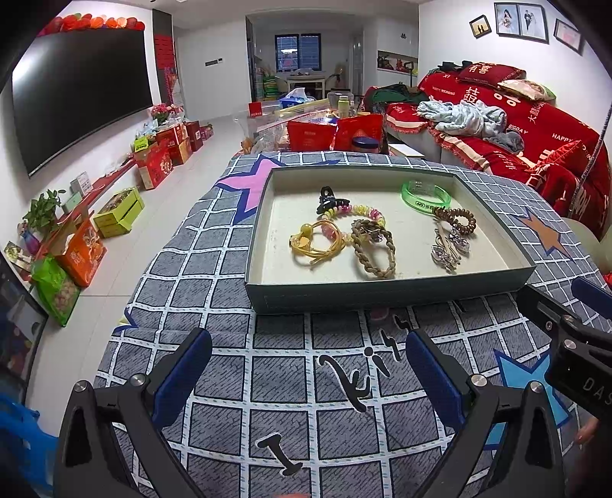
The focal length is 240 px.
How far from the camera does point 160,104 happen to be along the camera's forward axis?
2031 mm

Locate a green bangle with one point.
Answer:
[425,195]

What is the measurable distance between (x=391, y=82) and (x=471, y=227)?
4.78 metres

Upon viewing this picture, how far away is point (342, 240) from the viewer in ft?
0.76

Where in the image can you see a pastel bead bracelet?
(363,212)

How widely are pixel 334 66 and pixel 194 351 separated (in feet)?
20.73

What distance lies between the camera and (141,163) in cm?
151.0

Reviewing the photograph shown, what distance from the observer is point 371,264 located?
7.91 inches

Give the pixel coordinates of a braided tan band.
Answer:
(373, 245)

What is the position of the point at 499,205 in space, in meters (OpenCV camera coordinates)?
(0.344, -0.104, 0.315)

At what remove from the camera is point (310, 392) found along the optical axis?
0.452ft

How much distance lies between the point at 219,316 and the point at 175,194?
1.77m

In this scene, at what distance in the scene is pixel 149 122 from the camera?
75.66 inches

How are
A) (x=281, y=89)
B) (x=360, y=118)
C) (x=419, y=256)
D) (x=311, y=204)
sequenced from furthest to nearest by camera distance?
(x=281, y=89) → (x=360, y=118) → (x=311, y=204) → (x=419, y=256)

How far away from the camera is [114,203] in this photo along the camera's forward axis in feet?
3.98

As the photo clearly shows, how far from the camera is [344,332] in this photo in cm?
17.0

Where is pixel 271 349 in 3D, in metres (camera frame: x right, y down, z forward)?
(-0.027, 0.062, 0.160)

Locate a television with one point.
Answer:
(76, 92)

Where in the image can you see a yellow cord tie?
[315,243]

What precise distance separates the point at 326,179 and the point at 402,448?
313 mm

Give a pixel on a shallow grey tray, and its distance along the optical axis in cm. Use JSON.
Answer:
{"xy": [382, 296], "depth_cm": 17.1}

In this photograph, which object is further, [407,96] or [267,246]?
[407,96]

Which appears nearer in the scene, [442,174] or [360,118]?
[442,174]
